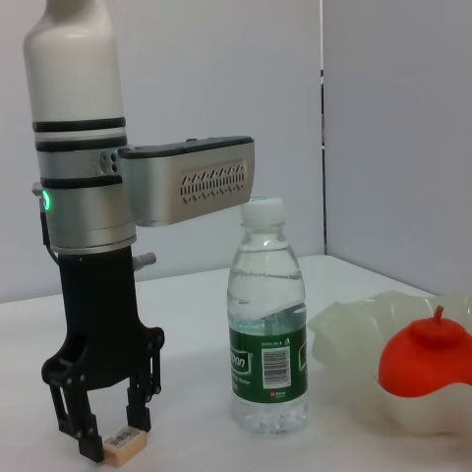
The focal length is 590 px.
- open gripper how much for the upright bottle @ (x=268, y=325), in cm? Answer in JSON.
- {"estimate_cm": 5.9}
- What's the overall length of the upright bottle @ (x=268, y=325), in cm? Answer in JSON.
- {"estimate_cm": 18.0}
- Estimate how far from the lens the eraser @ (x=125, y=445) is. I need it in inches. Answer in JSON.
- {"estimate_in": 16.9}
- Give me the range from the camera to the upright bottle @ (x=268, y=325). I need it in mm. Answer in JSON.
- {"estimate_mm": 429}
